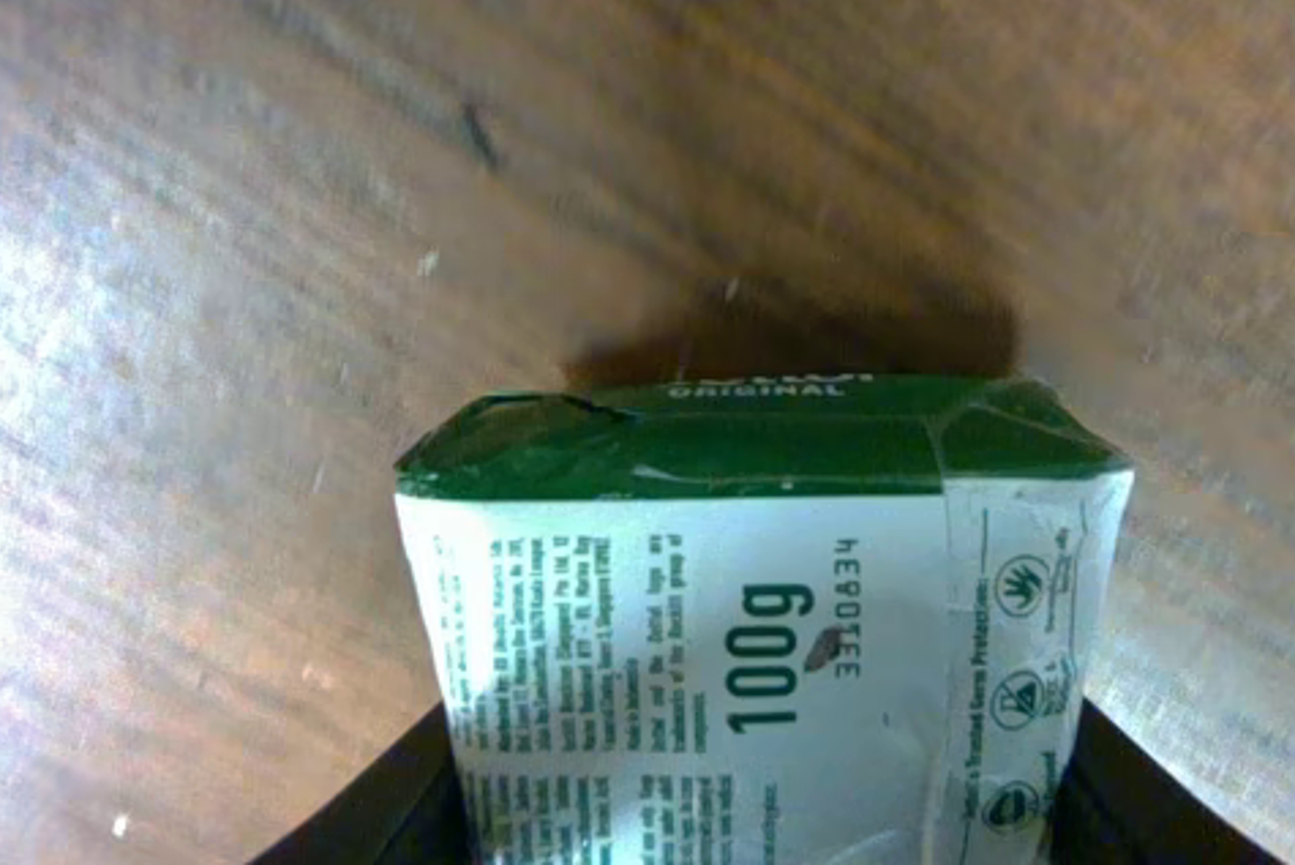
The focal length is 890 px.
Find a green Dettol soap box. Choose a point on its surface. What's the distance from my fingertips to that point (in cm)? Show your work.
Where the fingertips would meet: pixel (760, 690), depth ≈ 9.5 cm
Green Dettol soap box: pixel (762, 568), depth ≈ 6.0 cm
Forward = object depth - fingertip depth = 6.0 - 9.5 = -3.5 cm
Right of the fingertips ≈ 0.0 cm
Down from the fingertips ≈ -2.1 cm
Distance = √(forward² + right² + down²) = √((-3.5)² + 0.0² + (-2.1)²) = 4.1 cm
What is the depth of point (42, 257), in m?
0.086
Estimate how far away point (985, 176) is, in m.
0.083
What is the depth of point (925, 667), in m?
0.062
